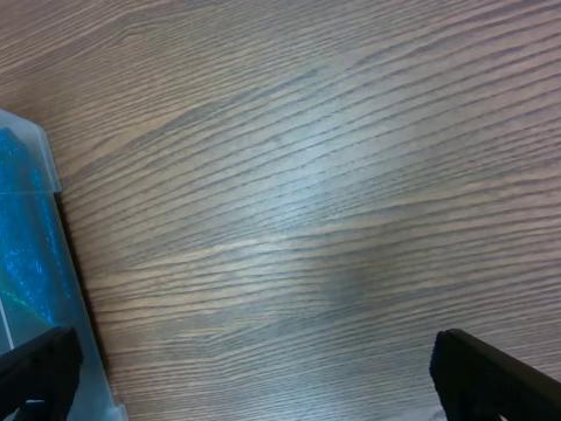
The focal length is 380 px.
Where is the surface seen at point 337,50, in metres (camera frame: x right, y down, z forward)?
(0.045, -0.128, 0.307)

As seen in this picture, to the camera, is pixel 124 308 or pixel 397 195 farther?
pixel 124 308

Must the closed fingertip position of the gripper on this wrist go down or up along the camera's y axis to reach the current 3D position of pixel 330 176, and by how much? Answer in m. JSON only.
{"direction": "up", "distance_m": 0.062}

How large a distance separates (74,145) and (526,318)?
0.404 m

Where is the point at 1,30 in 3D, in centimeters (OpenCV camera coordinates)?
(-27.2, -17.5, 34.8)

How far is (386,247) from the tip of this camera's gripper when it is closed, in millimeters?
229

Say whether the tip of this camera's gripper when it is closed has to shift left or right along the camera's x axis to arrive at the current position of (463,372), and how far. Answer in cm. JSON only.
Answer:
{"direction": "right", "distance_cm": 4.5}

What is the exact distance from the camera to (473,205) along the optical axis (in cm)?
29.6

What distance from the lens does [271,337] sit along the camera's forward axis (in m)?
0.319

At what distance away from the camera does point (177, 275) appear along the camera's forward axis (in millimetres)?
329

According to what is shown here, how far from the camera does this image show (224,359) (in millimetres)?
325

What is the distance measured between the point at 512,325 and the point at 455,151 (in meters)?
0.138

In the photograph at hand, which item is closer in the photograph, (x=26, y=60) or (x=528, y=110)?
(x=528, y=110)

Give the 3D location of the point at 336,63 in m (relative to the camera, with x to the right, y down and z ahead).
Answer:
(0.044, -0.118, 0.307)

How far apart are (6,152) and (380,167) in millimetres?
301

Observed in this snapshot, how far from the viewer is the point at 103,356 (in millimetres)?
343

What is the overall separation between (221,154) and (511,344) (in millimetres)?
269

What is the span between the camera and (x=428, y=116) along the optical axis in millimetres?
299

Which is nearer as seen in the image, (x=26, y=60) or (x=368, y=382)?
(x=368, y=382)

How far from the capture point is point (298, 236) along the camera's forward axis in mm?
314

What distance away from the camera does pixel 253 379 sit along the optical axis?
32.2 cm

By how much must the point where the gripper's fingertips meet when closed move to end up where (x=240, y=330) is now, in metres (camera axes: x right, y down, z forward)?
(-0.029, 0.068, 0.228)

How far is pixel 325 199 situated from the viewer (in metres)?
0.311

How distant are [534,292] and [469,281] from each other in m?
0.046
